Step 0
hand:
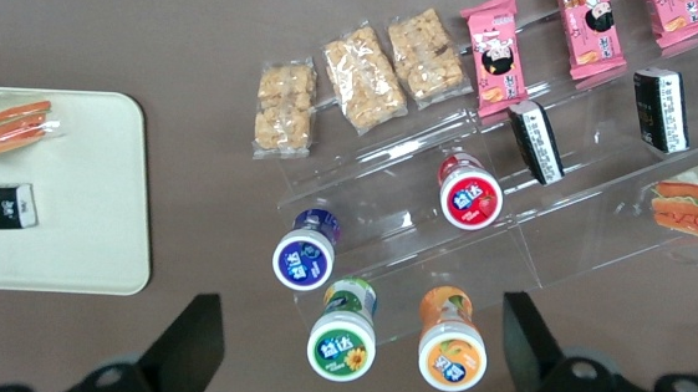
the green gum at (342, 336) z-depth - 15.1 in
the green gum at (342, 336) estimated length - 3.6 in
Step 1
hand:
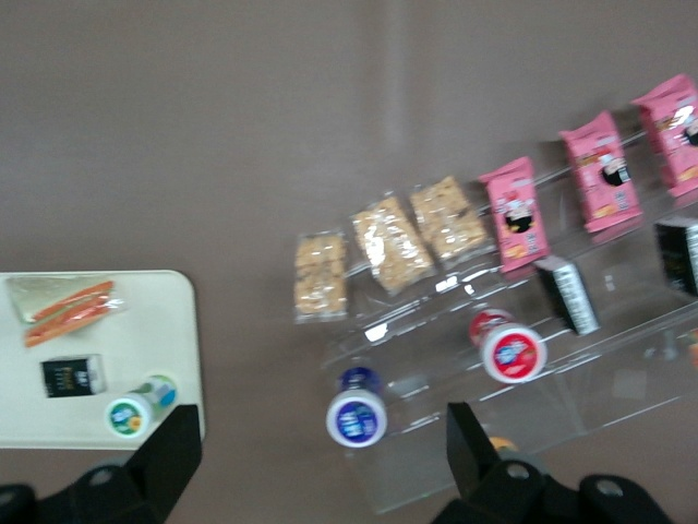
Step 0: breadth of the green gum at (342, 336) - 2.0 in
